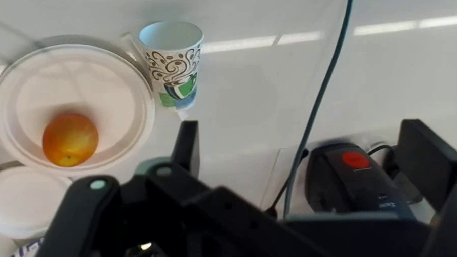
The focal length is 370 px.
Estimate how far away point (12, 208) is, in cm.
60.0
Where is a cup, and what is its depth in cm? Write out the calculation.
Pixel: (170, 39)
Endpoints: (162, 104), (172, 22)
Size in pixels = sqrt((172 - 162)^2 + (104 - 22)^2) = 83 px
True size: about 12.1 cm
Depth = focal length * true size / size in pixels = 370 * 12.1 / 83 = 53.9 cm
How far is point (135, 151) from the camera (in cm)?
61.4
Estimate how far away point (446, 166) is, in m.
0.126
